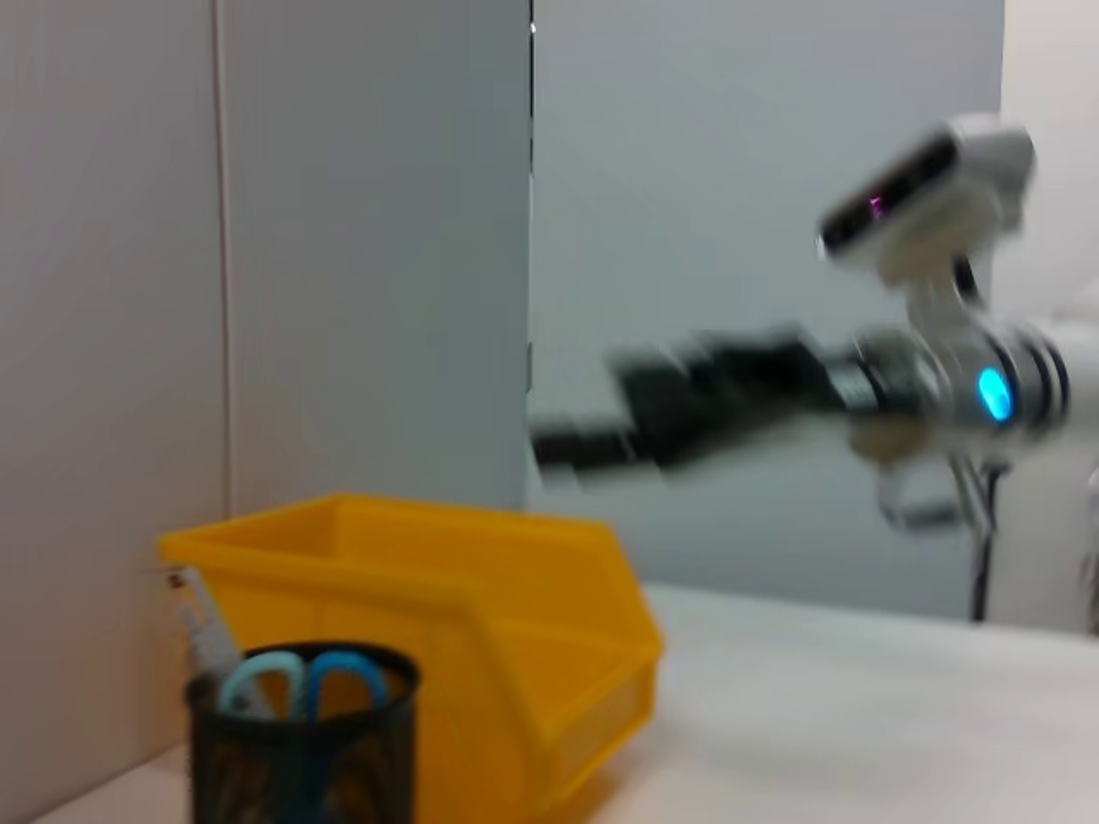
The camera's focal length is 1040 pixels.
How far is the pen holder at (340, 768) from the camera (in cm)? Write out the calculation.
Actual size ≈ 7.6 cm
Edges: (191, 733), (414, 733)
Apparent size = 414 − 191 = 223 px
Depth = focal length × actual size / apparent size = 1040 × 7.6 / 223 = 35.4 cm
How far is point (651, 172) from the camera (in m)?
0.932
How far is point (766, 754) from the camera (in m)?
0.567
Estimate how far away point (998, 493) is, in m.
2.536
